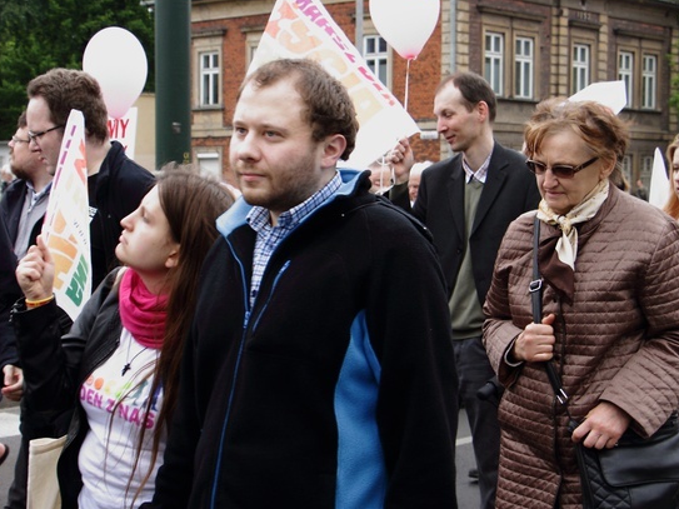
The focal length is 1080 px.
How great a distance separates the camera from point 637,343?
341 cm

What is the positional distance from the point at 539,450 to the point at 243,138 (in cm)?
151

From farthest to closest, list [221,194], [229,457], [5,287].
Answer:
1. [5,287]
2. [221,194]
3. [229,457]

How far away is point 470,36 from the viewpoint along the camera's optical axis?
34595 mm

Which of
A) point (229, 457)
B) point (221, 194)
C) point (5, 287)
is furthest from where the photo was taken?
point (5, 287)

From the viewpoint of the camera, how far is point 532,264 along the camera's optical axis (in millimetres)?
3606

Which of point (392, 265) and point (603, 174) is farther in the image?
point (603, 174)

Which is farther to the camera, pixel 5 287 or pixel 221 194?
pixel 5 287

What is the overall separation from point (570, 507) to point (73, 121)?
2.09 metres

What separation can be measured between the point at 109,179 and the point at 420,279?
2324 millimetres

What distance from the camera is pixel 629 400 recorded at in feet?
10.6

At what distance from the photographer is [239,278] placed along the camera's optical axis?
8.72 ft

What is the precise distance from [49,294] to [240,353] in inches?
40.5

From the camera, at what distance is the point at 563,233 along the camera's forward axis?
348 centimetres

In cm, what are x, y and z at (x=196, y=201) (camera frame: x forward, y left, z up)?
(318, 42, 15)

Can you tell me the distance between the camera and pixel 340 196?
2560 mm

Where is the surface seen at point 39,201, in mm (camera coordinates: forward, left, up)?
(5209, 1440, 252)

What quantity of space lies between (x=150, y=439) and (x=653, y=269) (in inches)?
63.1

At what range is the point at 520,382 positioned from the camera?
139 inches

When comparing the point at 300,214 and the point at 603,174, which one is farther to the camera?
the point at 603,174

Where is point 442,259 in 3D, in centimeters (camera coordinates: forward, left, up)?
(541, -51, -3)

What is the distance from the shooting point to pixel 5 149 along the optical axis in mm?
40477

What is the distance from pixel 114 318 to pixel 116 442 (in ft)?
1.26
